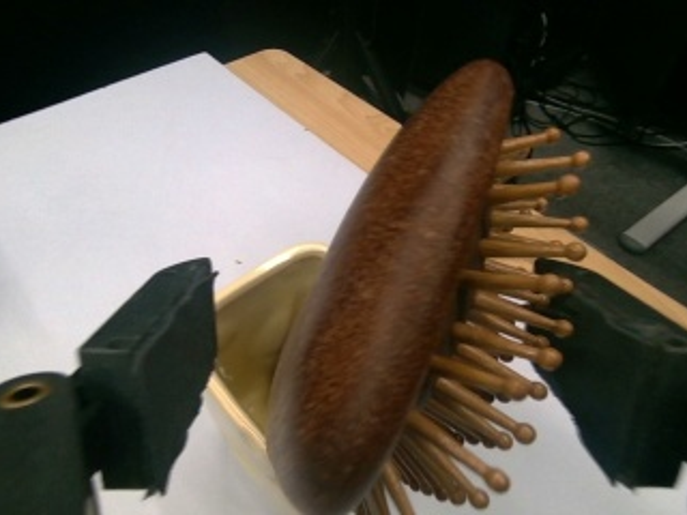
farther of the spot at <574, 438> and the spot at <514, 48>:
spot at <514, 48>
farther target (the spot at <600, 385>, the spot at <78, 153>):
spot at <78, 153>
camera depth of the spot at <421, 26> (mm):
1398
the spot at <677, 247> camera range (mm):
1305
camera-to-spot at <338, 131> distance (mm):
488
